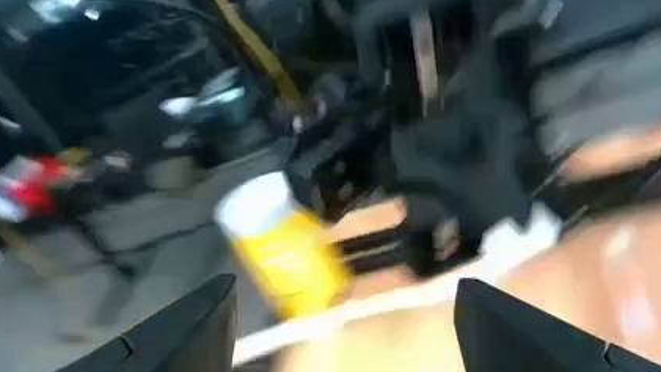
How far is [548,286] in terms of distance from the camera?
61.8 cm

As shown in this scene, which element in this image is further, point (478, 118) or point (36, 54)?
point (36, 54)

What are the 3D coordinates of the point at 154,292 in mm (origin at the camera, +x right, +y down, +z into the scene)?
(-1018, 617, 2852)

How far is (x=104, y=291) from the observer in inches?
123.77

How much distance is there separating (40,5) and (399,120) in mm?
3999

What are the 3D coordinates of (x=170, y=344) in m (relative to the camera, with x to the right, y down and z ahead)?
(-0.023, 0.022, 0.070)

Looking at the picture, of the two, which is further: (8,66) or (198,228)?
(8,66)

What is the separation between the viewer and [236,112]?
2.153 meters

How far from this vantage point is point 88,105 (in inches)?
149.15

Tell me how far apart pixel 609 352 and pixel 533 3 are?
42.00 inches

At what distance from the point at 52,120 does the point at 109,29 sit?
88.7cm

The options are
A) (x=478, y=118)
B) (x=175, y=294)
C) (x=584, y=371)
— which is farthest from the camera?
(x=175, y=294)

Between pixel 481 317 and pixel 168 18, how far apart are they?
3820mm

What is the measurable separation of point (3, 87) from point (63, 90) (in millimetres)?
470

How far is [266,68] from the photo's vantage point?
8.179 ft

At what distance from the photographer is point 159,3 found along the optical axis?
11.430 feet

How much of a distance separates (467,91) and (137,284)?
308.1 cm

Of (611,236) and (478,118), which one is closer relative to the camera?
(478,118)

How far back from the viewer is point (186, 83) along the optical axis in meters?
3.632

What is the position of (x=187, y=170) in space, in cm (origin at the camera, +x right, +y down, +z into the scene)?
(-110.1, -11.9, 385.3)

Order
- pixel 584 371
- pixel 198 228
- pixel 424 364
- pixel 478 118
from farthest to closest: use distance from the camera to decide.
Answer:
1. pixel 198 228
2. pixel 424 364
3. pixel 478 118
4. pixel 584 371

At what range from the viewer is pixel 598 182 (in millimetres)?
702

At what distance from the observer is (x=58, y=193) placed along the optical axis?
2.313 m
